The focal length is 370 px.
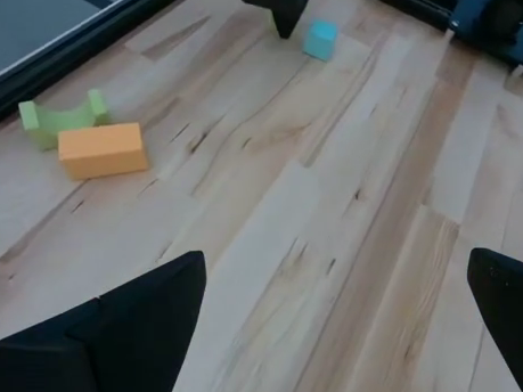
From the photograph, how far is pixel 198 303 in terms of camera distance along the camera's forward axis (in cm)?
10.3

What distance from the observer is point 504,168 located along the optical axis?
38.1 centimetres

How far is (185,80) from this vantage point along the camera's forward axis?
39.7 centimetres

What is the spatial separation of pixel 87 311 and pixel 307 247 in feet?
0.826

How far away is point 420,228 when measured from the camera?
1.091 ft

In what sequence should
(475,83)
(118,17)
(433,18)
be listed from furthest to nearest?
1. (433,18)
2. (475,83)
3. (118,17)

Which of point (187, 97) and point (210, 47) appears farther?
point (210, 47)

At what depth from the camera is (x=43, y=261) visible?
0.288 metres

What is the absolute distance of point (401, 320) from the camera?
11.28 inches

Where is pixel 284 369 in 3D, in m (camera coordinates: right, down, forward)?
(0.017, 0.125, 0.262)

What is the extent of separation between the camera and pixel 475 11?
0.481 meters

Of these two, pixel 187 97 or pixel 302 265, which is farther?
pixel 187 97

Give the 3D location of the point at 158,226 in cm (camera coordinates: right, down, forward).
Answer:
(-8.2, 2.5, 31.0)

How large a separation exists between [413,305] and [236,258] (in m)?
0.152

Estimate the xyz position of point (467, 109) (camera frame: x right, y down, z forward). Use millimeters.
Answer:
(249, -104, 422)

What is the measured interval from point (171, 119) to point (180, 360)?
305mm

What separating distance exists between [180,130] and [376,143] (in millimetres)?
198

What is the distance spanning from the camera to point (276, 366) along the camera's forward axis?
263mm

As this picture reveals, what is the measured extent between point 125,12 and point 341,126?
0.864 feet

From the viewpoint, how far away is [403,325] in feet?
0.934

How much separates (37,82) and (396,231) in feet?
1.167

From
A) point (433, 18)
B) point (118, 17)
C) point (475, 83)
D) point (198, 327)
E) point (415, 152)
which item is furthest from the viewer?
point (433, 18)

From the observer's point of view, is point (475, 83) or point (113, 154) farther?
point (475, 83)
